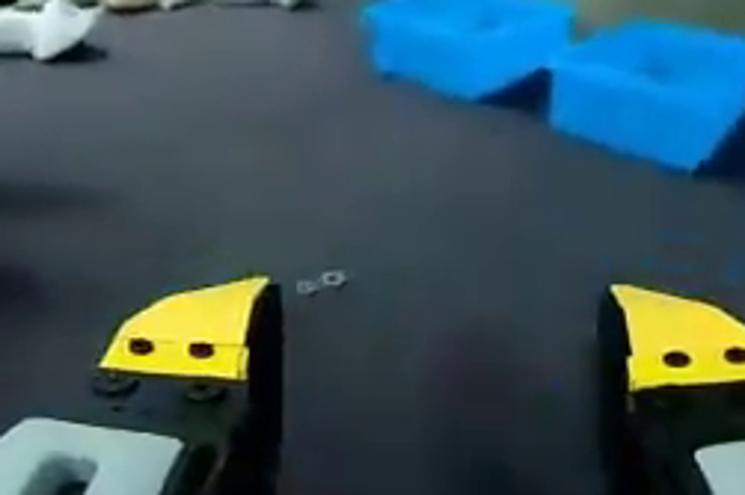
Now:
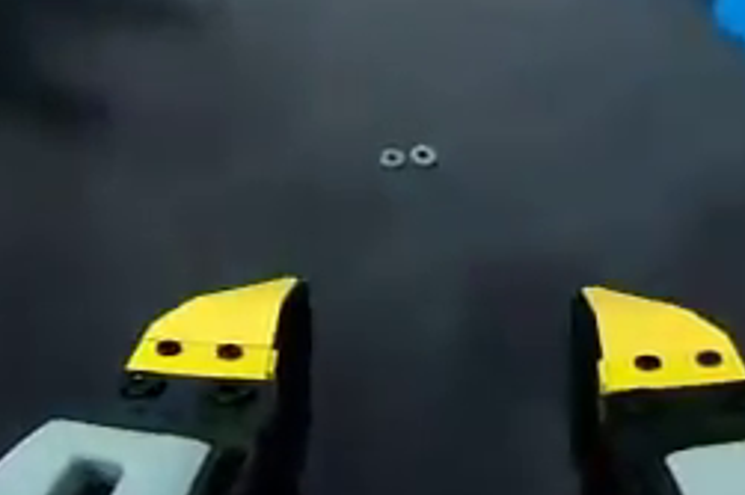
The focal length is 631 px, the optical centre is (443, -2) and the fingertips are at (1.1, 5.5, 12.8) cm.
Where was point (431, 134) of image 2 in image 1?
[337, 261]
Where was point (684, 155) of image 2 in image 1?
[561, 231]
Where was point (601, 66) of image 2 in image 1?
[466, 185]
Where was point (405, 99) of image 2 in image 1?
[307, 232]
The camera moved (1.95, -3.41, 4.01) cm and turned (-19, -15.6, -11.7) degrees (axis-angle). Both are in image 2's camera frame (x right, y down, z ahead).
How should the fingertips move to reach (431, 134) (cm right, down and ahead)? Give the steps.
In image 1: (337, 261)
Lens distortion: too large to triangulate
Depth by eye ≈ 25.3 cm
Right of the camera = (x - centre x) · depth / focal length = (431 - 443) · 25.3 / 631 = -0.5 cm
Down from the camera = (y - centre y) · depth / focal length = (134 - (-2)) · 25.3 / 631 = 5.5 cm
From the fingertips = (right, down, depth) - fingertips = (-0.5, 5.5, 25.3) - (1.1, 5.5, 12.8) = (-1.6, 0.0, 12.5) cm
Between the fingers? no
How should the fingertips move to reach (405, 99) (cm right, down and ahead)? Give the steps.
In image 1: (307, 232)
Lens distortion: too large to triangulate
Depth by eye ≈ 26.8 cm
Right of the camera = (x - centre x) · depth / focal length = (405 - 443) · 26.8 / 631 = -1.6 cm
Down from the camera = (y - centre y) · depth / focal length = (99 - (-2)) · 26.8 / 631 = 4.3 cm
From the fingertips = (right, down, depth) - fingertips = (-1.6, 4.3, 26.8) - (1.1, 5.5, 12.8) = (-2.7, -1.2, 14.0) cm
Between the fingers? no
